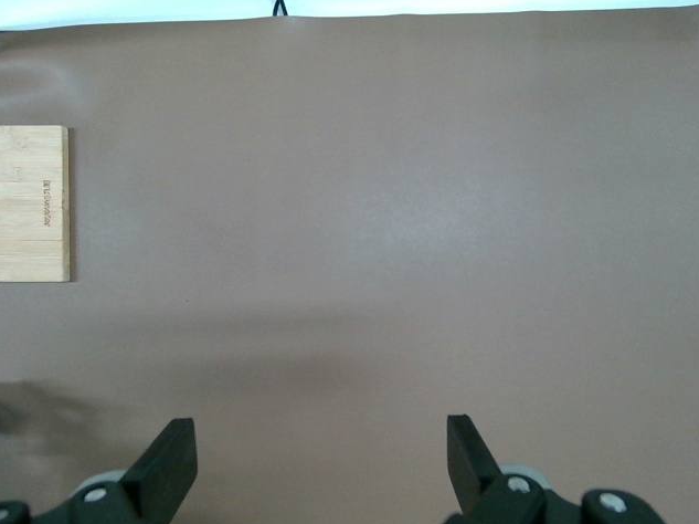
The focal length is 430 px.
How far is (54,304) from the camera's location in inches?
26.14

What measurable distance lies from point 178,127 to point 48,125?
0.205 m

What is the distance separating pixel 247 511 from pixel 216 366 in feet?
0.755

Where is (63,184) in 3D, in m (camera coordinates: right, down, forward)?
(-0.436, -0.119, 0.649)

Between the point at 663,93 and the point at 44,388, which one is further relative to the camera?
the point at 44,388

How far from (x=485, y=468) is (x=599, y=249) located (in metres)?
0.620

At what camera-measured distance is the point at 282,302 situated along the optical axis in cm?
65.0

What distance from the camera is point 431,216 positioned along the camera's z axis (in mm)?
639

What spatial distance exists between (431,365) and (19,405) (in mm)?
646

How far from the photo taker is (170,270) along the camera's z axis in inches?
25.86

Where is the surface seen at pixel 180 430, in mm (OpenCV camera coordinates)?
(-57, 57, 142)

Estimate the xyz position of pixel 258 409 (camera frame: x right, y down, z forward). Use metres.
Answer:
(-0.139, 0.227, 0.654)

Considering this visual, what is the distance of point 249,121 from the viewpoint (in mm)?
649

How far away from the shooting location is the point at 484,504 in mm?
100

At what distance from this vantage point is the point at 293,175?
0.647 meters

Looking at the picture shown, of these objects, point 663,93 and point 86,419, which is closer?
point 663,93

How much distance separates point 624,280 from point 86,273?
0.819 m

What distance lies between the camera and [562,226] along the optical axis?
63.1 centimetres

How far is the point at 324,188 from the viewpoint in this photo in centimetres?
64.5

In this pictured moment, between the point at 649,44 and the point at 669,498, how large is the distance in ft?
2.207
